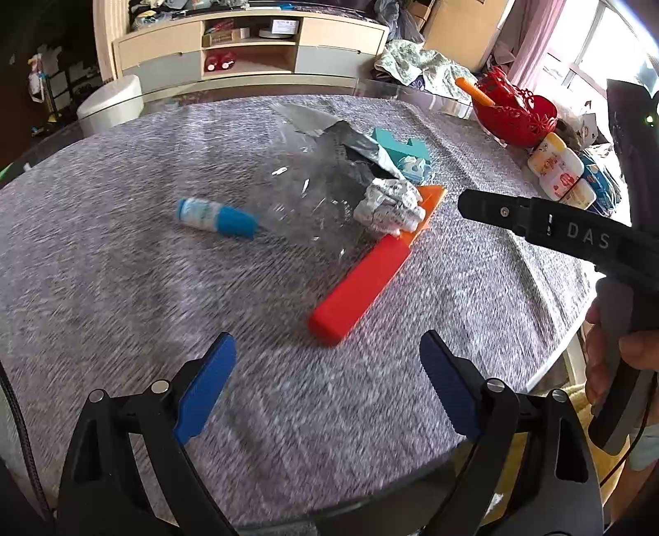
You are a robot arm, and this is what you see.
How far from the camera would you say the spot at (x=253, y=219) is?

6 inches

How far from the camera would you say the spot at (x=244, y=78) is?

40 inches

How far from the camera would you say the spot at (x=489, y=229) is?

9 inches

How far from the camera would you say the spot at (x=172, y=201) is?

6 inches

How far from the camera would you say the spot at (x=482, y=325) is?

6 inches

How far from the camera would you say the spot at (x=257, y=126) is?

9 inches

